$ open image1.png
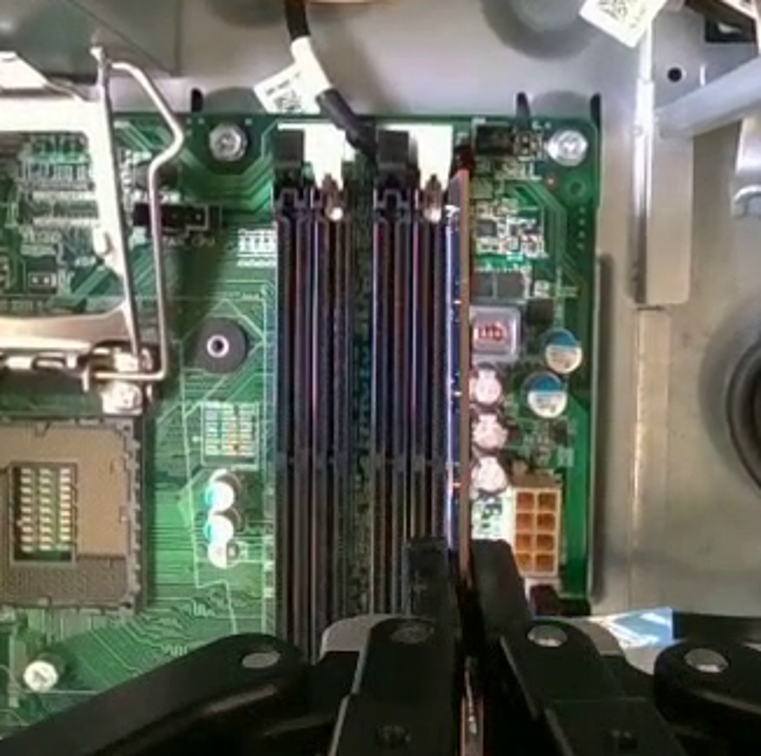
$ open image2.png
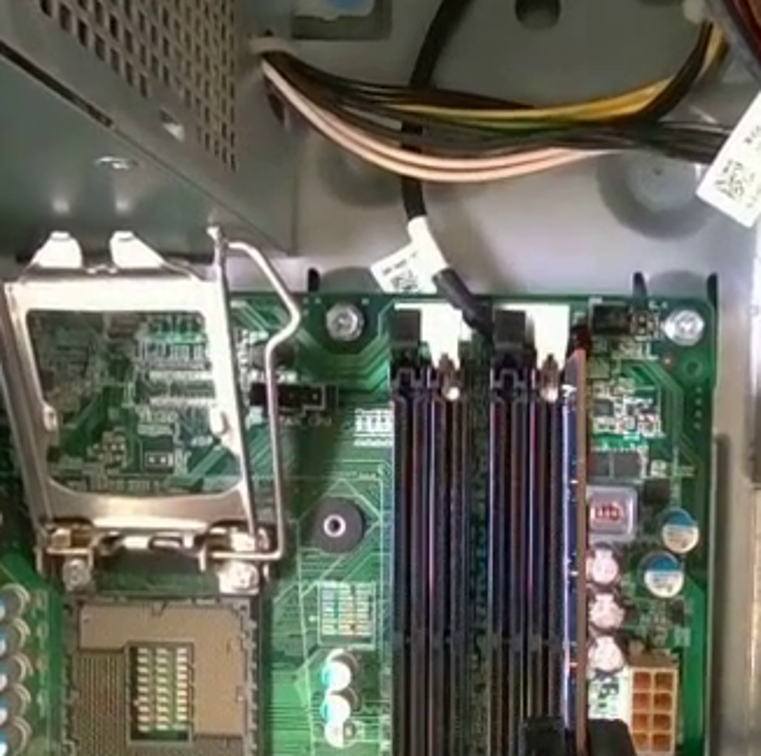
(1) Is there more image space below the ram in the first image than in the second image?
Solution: yes
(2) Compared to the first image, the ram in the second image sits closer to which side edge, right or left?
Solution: right
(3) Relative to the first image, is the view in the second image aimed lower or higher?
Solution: higher
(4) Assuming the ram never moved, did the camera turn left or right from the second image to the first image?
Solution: right
